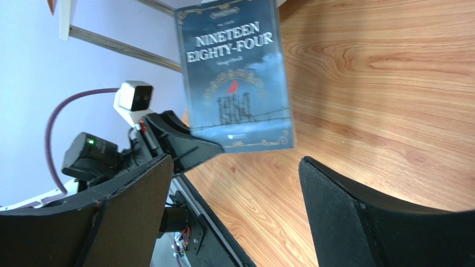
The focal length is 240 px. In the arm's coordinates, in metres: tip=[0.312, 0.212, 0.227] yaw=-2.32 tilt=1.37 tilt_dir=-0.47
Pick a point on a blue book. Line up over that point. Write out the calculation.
Blue book: at (239, 112)
Where the gripper would land: (384, 186)
Offset right in the picture ~ -0.112 m
Offset up in the picture ~ 0.100 m
Picture right, in the arm's axes = (cos(yaw), sin(yaw)) = (cos(-2.32), sin(-2.32)) = (-0.681, -0.732)
Picture up, in the arm's axes = (-sin(yaw), cos(yaw)) = (0.732, -0.681)
Move = offset right * picture right + offset up * picture up = -0.112 * (-0.681, -0.732) + 0.100 * (0.732, -0.681) = (0.149, 0.014) m
New position = tip + move = (0.312, 0.212) + (0.149, 0.014) = (0.461, 0.226) m
Distance to move = sqrt(0.149**2 + 0.014**2) = 0.150 m
Lined up to begin with (within 0.02 m)? 0.150 >= 0.02, so no
